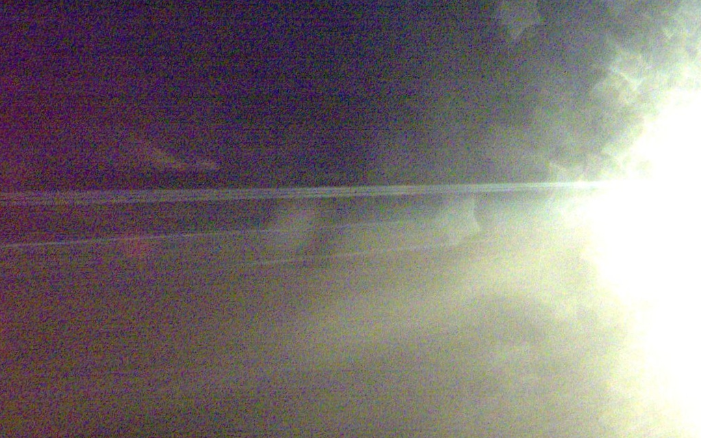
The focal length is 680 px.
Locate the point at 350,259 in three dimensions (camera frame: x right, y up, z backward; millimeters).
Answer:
(26, -595, -10642)

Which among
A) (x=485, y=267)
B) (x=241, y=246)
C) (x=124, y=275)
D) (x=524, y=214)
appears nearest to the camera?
(x=124, y=275)

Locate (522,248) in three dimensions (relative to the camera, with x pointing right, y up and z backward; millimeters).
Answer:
(2951, -475, -11536)

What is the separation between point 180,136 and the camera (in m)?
28.9

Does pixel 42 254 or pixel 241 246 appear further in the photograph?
pixel 241 246

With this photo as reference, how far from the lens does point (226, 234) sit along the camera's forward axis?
45.7 ft

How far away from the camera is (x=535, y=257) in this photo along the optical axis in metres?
10.4

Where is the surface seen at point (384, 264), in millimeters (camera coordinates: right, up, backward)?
(499, -618, -9794)

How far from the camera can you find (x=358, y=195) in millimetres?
21436

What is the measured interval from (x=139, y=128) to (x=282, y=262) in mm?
21414

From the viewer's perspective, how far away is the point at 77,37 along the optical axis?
4702 centimetres

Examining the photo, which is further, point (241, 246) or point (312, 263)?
point (241, 246)

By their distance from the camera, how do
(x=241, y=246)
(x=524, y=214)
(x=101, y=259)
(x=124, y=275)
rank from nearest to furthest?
(x=124, y=275) → (x=101, y=259) → (x=241, y=246) → (x=524, y=214)

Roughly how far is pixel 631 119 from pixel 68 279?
164ft

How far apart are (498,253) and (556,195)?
18000mm

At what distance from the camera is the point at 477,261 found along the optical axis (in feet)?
33.6

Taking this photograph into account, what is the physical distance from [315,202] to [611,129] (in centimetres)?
4761

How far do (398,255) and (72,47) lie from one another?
43294mm

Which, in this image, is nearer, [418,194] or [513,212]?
[513,212]

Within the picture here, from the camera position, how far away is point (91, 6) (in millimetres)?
47498

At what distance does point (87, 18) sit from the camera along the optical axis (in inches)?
1871

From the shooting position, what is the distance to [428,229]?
48.5 feet

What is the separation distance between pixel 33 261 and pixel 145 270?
2.05 m
